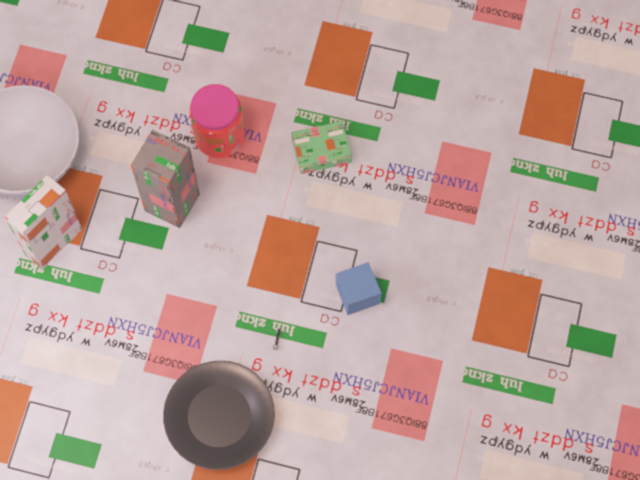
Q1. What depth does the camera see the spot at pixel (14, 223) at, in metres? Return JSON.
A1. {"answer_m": 2.29}

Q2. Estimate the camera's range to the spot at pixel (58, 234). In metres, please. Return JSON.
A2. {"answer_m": 2.41}

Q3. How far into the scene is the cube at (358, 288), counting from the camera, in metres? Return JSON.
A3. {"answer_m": 2.38}

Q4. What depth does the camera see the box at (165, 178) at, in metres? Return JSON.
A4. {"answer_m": 2.30}

